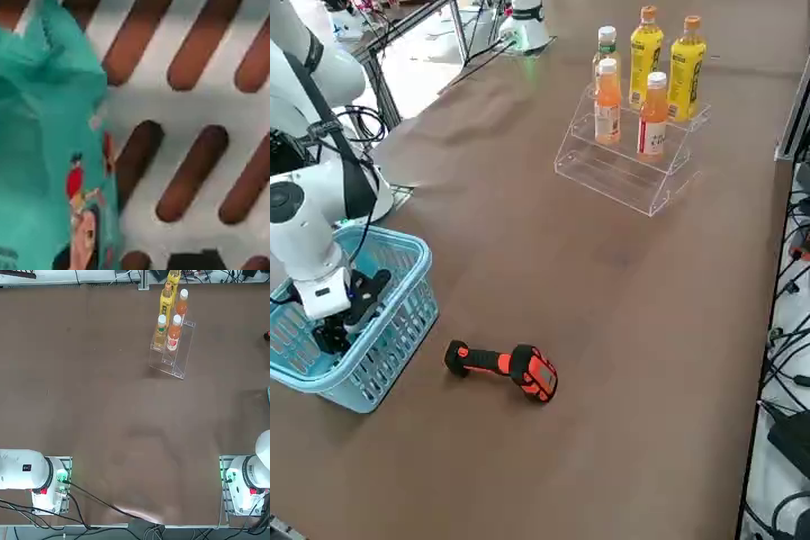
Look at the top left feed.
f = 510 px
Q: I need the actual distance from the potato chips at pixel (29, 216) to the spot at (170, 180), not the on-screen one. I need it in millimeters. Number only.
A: 66
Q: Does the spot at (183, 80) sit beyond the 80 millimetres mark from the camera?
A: Yes
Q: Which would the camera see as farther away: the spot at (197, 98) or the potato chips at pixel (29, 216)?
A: spot at (197, 98)
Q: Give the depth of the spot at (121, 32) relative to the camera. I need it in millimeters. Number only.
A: 161
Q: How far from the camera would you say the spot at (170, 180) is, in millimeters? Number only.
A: 179
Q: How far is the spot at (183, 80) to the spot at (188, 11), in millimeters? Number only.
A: 22
